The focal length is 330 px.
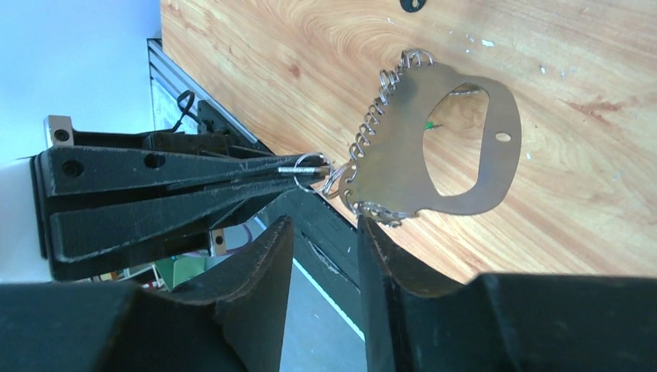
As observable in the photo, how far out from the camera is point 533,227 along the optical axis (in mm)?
229

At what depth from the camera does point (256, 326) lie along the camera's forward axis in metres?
0.077

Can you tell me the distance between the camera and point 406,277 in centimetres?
7.8

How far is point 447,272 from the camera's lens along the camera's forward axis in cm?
29.2

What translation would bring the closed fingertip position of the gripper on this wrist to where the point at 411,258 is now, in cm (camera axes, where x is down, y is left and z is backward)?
(0.3, -3.0, 5.6)

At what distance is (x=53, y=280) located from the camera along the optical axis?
5.86 inches

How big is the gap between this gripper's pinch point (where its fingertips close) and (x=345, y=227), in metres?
0.224

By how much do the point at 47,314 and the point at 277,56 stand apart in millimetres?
370

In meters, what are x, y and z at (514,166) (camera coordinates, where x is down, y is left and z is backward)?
(-0.012, -0.128, -0.224)

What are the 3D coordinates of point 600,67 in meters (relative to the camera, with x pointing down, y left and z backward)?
(-0.064, -0.150, -0.179)

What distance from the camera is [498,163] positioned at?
8.92 inches

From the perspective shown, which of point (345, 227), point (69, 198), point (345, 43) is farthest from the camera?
point (345, 227)

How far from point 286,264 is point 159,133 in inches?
4.73

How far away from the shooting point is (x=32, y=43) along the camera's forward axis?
505 millimetres

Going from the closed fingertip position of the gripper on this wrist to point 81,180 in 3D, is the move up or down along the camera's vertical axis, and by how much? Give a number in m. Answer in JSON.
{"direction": "up", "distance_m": 0.019}

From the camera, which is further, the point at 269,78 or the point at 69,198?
the point at 269,78

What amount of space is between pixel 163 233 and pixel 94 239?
3.5cm

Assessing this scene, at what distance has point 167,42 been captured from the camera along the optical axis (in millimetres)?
559

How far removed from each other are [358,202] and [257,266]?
75mm

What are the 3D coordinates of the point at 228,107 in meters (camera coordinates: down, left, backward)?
(-0.110, 0.138, -0.477)

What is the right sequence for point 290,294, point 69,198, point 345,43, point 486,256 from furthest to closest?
point 290,294 → point 345,43 → point 486,256 → point 69,198

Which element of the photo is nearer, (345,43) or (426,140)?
(426,140)

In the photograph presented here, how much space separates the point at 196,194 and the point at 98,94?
61.0 centimetres

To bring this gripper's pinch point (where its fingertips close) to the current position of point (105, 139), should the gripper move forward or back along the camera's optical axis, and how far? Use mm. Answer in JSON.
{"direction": "forward", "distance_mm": 30}

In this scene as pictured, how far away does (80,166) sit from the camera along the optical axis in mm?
147

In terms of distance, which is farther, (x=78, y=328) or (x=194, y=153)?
(x=194, y=153)

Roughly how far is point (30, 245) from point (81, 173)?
1.53 inches
